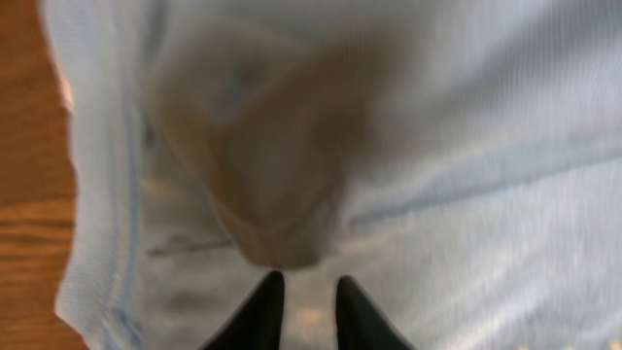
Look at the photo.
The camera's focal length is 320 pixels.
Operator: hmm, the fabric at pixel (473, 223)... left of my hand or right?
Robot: Confirmed: right.
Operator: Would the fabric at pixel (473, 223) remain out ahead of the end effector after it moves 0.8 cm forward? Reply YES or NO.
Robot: YES
